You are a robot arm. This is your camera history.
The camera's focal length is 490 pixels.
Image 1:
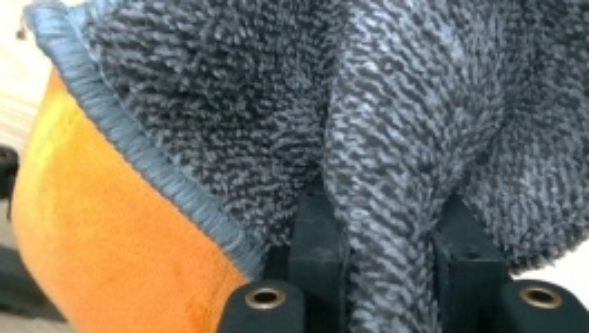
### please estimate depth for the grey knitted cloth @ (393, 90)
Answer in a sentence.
It's 8.4 centimetres away.

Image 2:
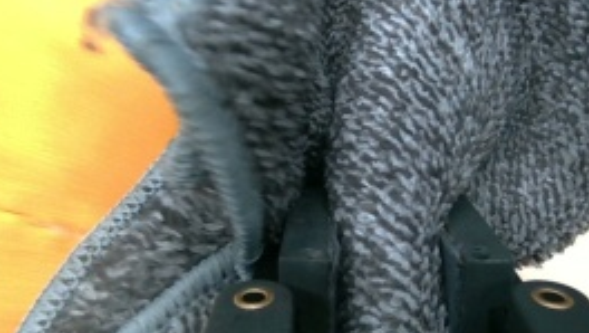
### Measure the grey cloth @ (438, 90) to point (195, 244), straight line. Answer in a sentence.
It's about 5.2 centimetres.

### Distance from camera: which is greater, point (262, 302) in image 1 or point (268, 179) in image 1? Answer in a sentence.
Point (268, 179) in image 1 is the farther one.

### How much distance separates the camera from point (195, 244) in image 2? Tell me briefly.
Somewhere near 9.0 centimetres.

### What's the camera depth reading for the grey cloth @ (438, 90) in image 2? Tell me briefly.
8.3 centimetres or so.

